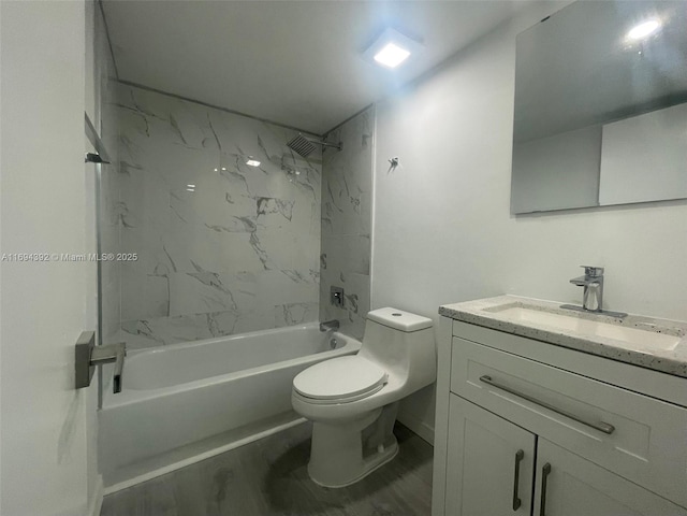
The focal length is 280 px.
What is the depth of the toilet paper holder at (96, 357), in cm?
50.5
